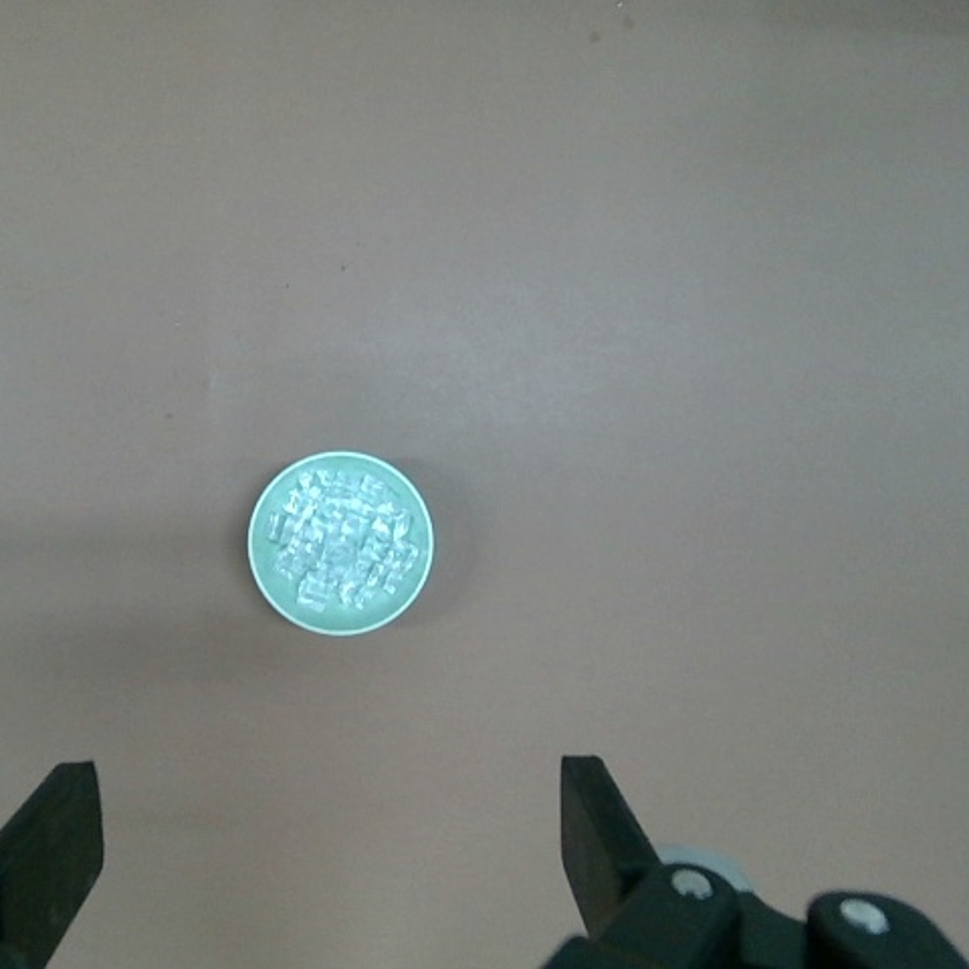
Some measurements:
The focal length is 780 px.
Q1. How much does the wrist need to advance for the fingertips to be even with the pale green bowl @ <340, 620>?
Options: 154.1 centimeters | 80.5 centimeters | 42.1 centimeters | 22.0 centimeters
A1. 42.1 centimeters

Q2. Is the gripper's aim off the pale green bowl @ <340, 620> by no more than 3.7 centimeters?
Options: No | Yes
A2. No

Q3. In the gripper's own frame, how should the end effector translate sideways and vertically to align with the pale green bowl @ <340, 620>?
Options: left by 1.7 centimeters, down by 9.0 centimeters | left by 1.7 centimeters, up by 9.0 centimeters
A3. left by 1.7 centimeters, down by 9.0 centimeters

